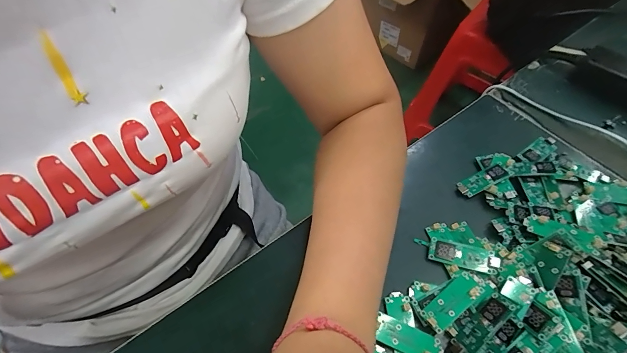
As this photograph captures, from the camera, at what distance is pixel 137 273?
280 mm

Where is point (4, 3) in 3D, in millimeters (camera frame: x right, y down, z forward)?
(-115, -65, 124)

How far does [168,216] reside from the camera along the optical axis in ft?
0.899

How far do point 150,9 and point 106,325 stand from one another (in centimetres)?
30.4

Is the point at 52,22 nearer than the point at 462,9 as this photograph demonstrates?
Yes

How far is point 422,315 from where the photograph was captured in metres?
0.238

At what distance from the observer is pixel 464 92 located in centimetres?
147.8

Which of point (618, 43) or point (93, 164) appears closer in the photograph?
point (93, 164)

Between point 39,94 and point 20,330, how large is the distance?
308mm

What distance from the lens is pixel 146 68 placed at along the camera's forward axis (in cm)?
15.8

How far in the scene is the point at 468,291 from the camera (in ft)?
0.790

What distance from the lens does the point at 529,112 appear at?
0.373 meters

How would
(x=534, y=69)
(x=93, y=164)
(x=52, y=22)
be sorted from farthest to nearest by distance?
(x=534, y=69) > (x=93, y=164) > (x=52, y=22)

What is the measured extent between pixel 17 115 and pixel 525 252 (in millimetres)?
322

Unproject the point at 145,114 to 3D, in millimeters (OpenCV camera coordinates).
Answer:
(-82, -30, 162)

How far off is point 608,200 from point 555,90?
163 millimetres

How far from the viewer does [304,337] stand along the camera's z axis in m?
0.160

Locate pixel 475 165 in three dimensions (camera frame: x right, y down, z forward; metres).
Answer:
(0.160, -0.011, 0.327)

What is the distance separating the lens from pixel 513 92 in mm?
386

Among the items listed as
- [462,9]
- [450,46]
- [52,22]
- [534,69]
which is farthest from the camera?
[462,9]

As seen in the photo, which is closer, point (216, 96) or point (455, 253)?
point (216, 96)

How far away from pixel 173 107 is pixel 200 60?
28 millimetres

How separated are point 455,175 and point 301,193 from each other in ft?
0.862
